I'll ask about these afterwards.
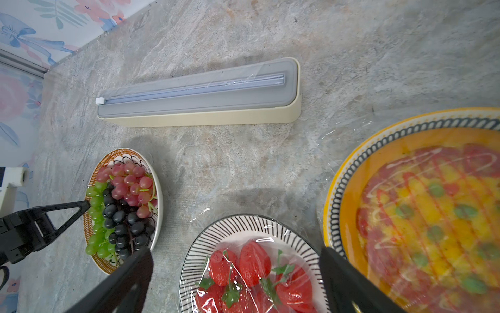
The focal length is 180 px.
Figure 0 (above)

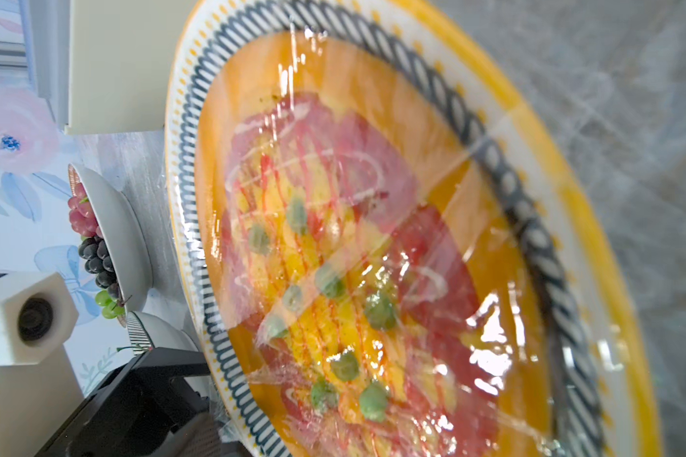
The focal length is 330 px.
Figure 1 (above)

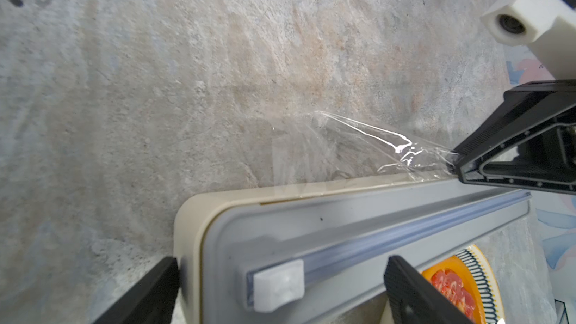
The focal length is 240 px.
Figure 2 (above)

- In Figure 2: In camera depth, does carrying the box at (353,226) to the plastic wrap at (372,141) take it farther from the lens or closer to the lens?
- farther
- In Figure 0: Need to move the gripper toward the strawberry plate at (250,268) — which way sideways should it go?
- right
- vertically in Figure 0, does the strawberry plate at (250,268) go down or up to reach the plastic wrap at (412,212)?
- up
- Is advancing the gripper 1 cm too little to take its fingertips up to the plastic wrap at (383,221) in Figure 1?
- yes
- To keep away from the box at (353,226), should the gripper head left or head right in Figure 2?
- left
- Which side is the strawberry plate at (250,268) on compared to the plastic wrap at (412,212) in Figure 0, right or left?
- left
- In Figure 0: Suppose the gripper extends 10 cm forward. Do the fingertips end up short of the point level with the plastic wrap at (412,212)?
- no
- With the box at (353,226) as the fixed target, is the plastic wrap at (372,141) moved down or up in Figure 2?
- down
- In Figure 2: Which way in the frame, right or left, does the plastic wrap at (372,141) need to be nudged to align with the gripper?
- left
